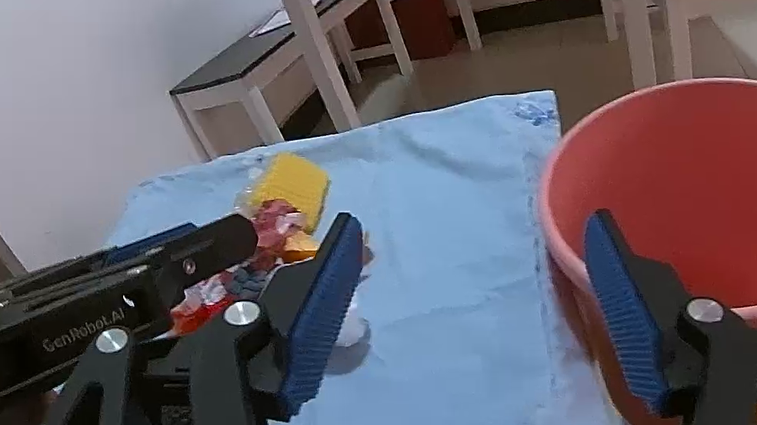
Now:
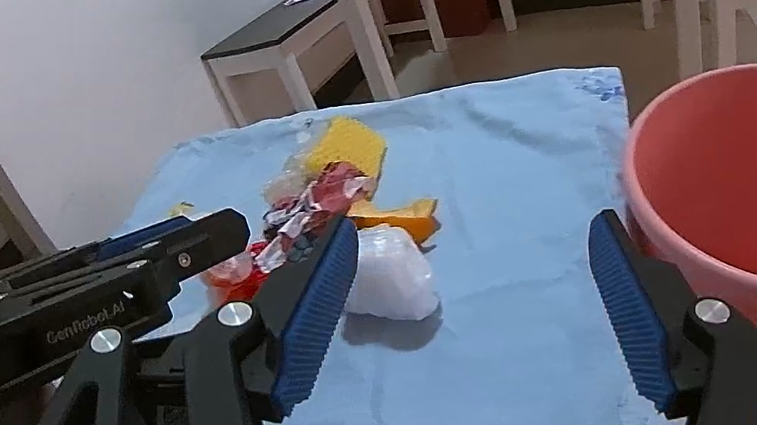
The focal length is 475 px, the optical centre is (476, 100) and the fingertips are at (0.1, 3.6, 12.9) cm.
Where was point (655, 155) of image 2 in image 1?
[581, 179]
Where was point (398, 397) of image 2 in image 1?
[332, 419]
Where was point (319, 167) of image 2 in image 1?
[260, 204]
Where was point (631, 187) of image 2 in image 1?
[546, 215]
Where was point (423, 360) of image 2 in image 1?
[354, 383]
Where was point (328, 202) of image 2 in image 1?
[263, 238]
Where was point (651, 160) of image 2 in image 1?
[577, 184]
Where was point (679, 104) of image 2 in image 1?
[606, 126]
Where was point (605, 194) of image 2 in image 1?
[527, 221]
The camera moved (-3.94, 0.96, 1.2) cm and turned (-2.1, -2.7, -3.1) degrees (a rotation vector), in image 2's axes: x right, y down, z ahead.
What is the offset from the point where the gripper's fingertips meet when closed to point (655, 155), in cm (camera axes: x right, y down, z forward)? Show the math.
In image 1: (581, 179)
Lens distortion: too large to triangulate
Depth by eye ≈ 31.0 cm
Right of the camera ≈ 12.3 cm
Down from the camera ≈ 3.8 cm
Offset = (right, down, depth) − fingertips = (12.3, 3.8, 31.0) − (0.1, 3.6, 12.9) = (12.2, 0.2, 18.1) cm
Between the fingers? no
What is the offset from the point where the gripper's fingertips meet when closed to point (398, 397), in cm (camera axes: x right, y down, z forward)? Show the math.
In image 1: (332, 419)
Lens distortion: too large to triangulate
Depth by eye ≈ 21.0 cm
Right of the camera ≈ -4.1 cm
Down from the camera ≈ 15.5 cm
Offset = (right, down, depth) − fingertips = (-4.1, 15.5, 21.0) − (0.1, 3.6, 12.9) = (-4.2, 11.9, 8.1) cm
Between the fingers? no
